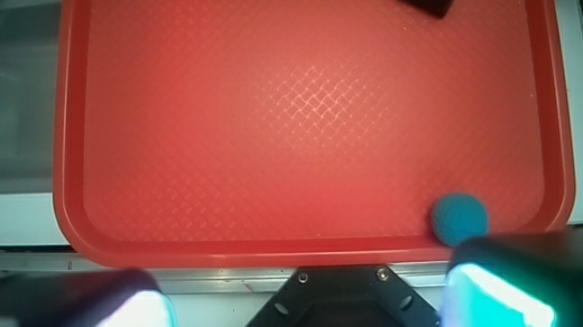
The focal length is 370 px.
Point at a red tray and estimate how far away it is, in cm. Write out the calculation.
Pixel: (311, 235)
Edge pixels: (58, 88), (562, 76)
Apparent size = sqrt((562 - 58)^2 + (88 - 76)^2) = 504 px
Actual size: about 40.8 cm
Depth = focal length * actual size / apparent size = 370 * 40.8 / 504 = 30.0 cm
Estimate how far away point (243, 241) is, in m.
0.286
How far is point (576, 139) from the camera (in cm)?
30.5
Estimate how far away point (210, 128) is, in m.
0.293
